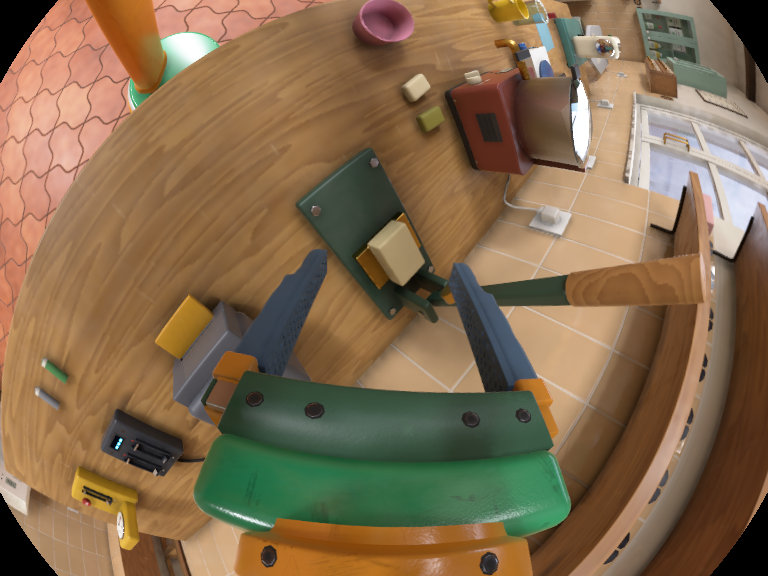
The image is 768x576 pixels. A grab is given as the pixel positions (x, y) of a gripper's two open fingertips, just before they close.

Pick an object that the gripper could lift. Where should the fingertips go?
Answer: [[421, 105], [433, 132]]

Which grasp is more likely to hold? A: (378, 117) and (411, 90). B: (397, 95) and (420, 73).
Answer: B

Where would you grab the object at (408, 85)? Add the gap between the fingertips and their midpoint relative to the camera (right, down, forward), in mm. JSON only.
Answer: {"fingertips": [[403, 75], [421, 100]], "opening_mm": 52, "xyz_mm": [45, -315, 328]}

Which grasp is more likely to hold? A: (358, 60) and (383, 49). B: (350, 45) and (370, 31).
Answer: B

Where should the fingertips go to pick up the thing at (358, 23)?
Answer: [[340, 35], [367, 24]]

